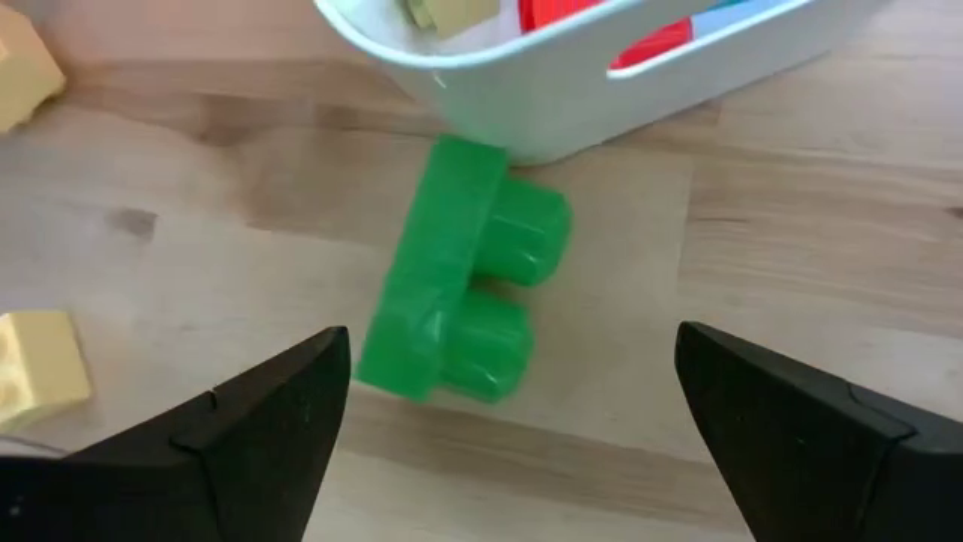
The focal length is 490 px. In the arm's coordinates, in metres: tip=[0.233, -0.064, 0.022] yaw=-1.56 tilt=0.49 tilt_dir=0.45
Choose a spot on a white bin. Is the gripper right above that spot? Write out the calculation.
White bin: at (604, 68)
Spot straight below the gripper: (538, 345)
Error right in the image ≈ 0.017 m
Error up in the image ≈ 0.053 m
Image right, in the arm's axes = (cos(yaw), sin(yaw)) = (cos(-1.56), sin(-1.56)) = (0.011, -1.000)
Image up, in the arm's axes = (-sin(yaw), cos(yaw)) = (1.000, 0.011)
Move = error right × image right + error up × image up = 0.017 × (0.011, -1.000) + 0.053 × (1.000, 0.011) = (0.053, -0.016) m
Goal = tip + move = (0.233, -0.064) + (0.053, -0.016) = (0.286, -0.080) m
Distance to move = √(0.053² + (-0.016)²) = 0.055 m
Lined up (within 0.02 m)? 0.055 ≥ 0.02, so no
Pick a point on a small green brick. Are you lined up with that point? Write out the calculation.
Small green brick: at (458, 274)
Spot straight below the gripper: (538, 345)
Error right in the image ≈ -0.018 m
Error up in the image ≈ 0.018 m
Image right, in the arm's axes = (cos(yaw), sin(yaw)) = (cos(-1.56), sin(-1.56)) = (0.011, -1.000)
Image up, in the arm's axes = (-sin(yaw), cos(yaw)) = (1.000, 0.011)
Move = error right × image right + error up × image up = -0.018 × (0.011, -1.000) + 0.018 × (1.000, 0.011) = (0.018, 0.018) m
Goal = tip + move = (0.233, -0.064) + (0.018, 0.018) = (0.251, -0.046) m
Distance to move = √(0.018² + 0.018²) = 0.025 m
Lined up (within 0.02 m)? 0.025 ≥ 0.02, so no
